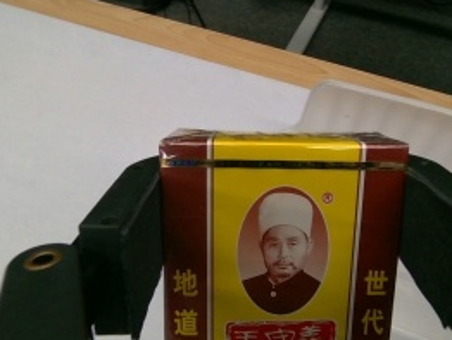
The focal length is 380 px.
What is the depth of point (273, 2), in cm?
167.0
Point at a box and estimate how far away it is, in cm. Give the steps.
Position in the image: (282, 202)
Edge pixels: (165, 245), (398, 247)
Size in the image = sqrt((398 - 165)^2 + (247 - 245)^2) = 233 px
True size ≈ 5.6 cm
Distance from the camera = focal length * true size / size in the image = 380 * 5.6 / 233 = 9.1 cm
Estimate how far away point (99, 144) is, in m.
0.29
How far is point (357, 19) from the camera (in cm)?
161.8
